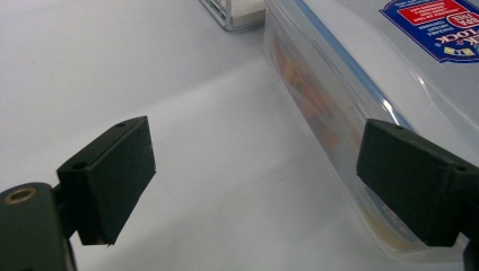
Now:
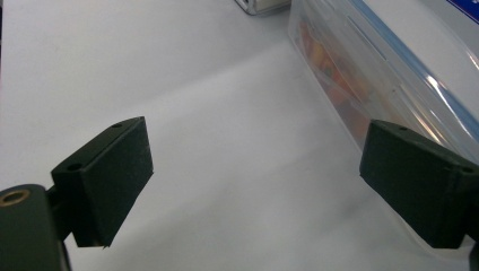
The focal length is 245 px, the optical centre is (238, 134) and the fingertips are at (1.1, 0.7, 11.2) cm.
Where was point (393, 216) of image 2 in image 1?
[360, 223]
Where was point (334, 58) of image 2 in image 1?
[303, 75]
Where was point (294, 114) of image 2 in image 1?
[269, 127]
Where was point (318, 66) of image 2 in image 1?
[290, 81]
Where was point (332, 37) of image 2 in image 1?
[300, 56]
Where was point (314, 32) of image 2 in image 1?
[285, 50]
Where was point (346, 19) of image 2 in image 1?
[310, 41]
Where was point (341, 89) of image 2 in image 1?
[310, 104]
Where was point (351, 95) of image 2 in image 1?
[319, 110]
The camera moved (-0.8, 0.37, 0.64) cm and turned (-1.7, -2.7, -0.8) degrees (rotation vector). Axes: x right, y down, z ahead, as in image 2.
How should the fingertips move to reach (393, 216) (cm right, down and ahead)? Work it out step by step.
Match in image 1: (360, 223)
Lens distortion: small
Without the rotation = (360, 223) rotated by (1.7, 2.7, 0.8) degrees = (372, 219)
Shift in x = 372 - 393 = -21 px
Pixels from centre = 372 - 238 = 134 px
Depth = (focal length * move right - pixels from centre * move ahead) / shift = (245 * (-0.8) - 134 * 0.64) / (-21) = (-196 - 85.76) / (-21) = -281.76 / (-21) = 13.4 cm
Right of the camera = (x - centre x) * depth / focal length = (393 - 238) * 13.4 / 245 = 8.5 cm
Down from the camera = (y - centre y) * depth / focal length = (216 - 134) * 13.4 / 245 = 4.5 cm
From the fingertips = (right, down, depth) - fingertips = (8.5, 4.5, 13.4) - (1.1, 0.7, 11.2) = (7.4, 3.8, 2.2) cm
Between the fingers? no
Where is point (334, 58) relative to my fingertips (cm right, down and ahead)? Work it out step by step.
Match in image 1: (303, 75)
Lens distortion: small
Without the rotation = (303, 75) rotated by (1.7, 2.7, 0.8) degrees = (317, 67)
Shift in x = 317 - 334 = -17 px
Pixels from centre = 317 - 238 = 79 px
Depth = (focal length * move right - pixels from centre * move ahead) / shift = (245 * (-0.8) - 79 * 0.64) / (-17) = (-196 - 50.56) / (-17) = -246.56 / (-17) = 14.5 cm
Right of the camera ≈ 5.8 cm
Down from the camera ≈ -4.6 cm
From the fingertips = (right, down, depth) - fingertips = (5.8, -4.6, 14.5) - (1.1, 0.7, 11.2) = (4.7, -5.3, 3.3) cm
Between the fingers? no
